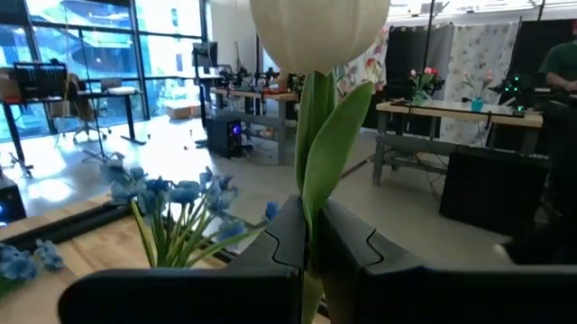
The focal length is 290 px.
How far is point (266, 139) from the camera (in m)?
3.710
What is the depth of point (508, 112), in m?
2.378
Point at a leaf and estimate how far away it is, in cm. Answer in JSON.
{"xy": [334, 142], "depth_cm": 9.2}
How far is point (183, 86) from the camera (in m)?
5.093
